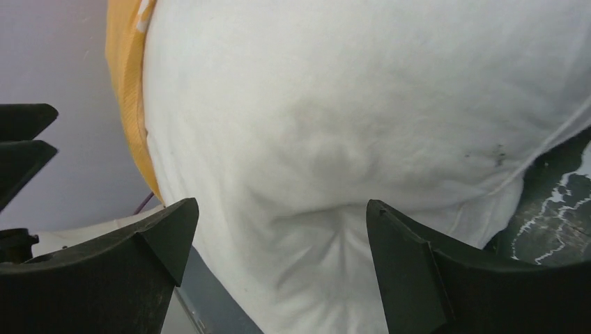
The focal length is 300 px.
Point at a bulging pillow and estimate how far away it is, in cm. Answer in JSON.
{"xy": [363, 104], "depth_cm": 14.0}
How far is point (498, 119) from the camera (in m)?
0.135
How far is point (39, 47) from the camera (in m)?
0.565
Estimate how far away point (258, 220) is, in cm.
17.5
